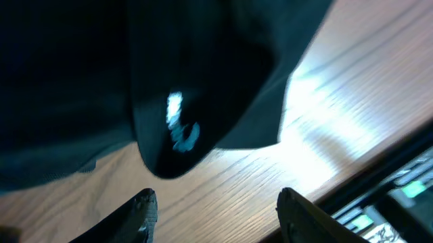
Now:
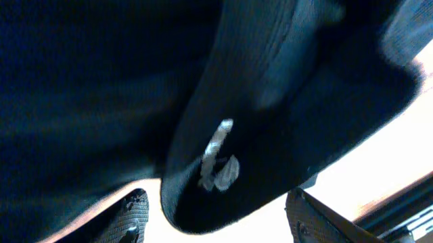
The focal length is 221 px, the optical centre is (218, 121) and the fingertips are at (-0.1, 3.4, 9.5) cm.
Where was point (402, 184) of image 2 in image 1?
[385, 143]
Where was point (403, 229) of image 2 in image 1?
[389, 185]
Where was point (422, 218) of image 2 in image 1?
[414, 170]
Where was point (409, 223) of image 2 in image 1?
[397, 178]
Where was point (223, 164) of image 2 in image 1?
[189, 130]
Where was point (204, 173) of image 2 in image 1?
[174, 139]
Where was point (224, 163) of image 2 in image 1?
[189, 128]
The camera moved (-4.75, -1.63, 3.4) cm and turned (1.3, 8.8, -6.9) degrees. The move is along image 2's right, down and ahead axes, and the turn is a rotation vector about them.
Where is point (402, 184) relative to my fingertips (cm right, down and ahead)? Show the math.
Match in image 1: (385, 143)
Lens distortion: small
Without the rotation = (385, 143) rotated by (-1.3, -8.8, 6.9) degrees = (334, 162)
Parallax in x = 334 - 402 = -68 px
Pixels from centre = 334 - 218 = 116 px
Depth = (focal length * move right - pixels from centre * move ahead) / parallax = (221 * (-4.75) - 116 * 3.4) / (-68) = (-1049.75 - 394.4) / (-68) = -1444.15 / (-68) = 21.2 cm
Right of the camera ~ 18.0 cm
Down from the camera ~ 6.1 cm
From the fingertips = (right, down, depth) - fingertips = (18.0, 6.1, 21.2) - (-0.1, 3.4, 9.5) = (18.1, 2.7, 11.7) cm
Between the fingers? no
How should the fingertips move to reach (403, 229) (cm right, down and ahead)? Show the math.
Match in image 1: (389, 185)
Lens distortion: small
Without the rotation = (389, 185) rotated by (-1.3, -8.8, 6.9) degrees = (333, 201)
Parallax in x = 333 - 403 = -70 px
Pixels from centre = 333 - 218 = 115 px
Depth = (focal length * move right - pixels from centre * move ahead) / parallax = (221 * (-4.75) - 115 * 3.4) / (-70) = (-1049.75 - 391) / (-70) = -1440.75 / (-70) = 20.6 cm
Right of the camera ~ 17.6 cm
Down from the camera ~ 10.2 cm
From the fingertips = (right, down, depth) - fingertips = (17.6, 10.2, 20.6) - (-0.1, 3.4, 9.5) = (17.7, 6.8, 11.1) cm
Between the fingers? no
